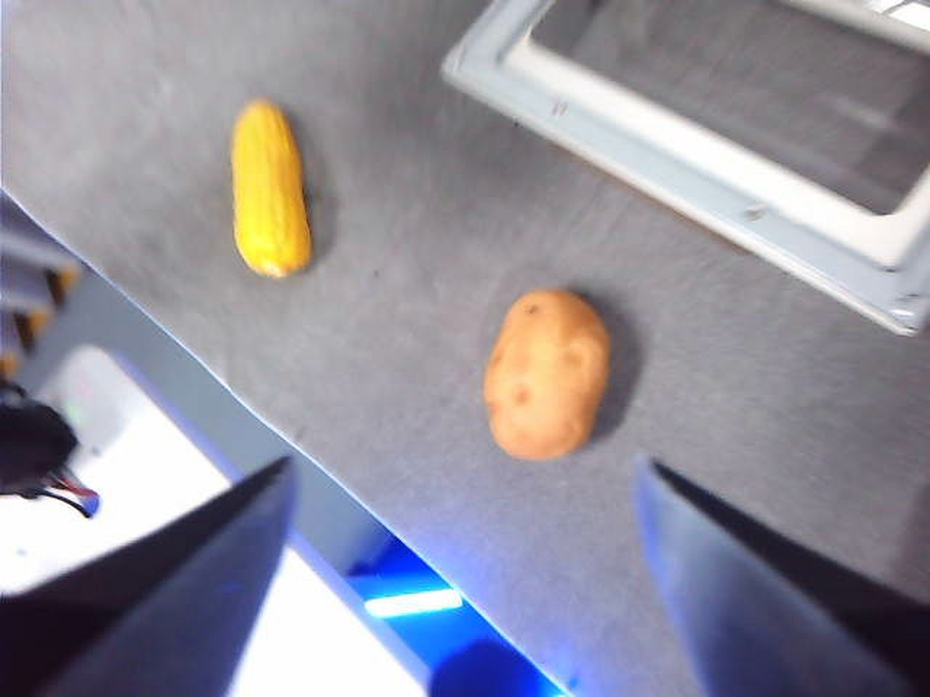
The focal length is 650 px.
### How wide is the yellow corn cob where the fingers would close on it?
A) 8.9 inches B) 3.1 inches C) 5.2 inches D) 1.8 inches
D)

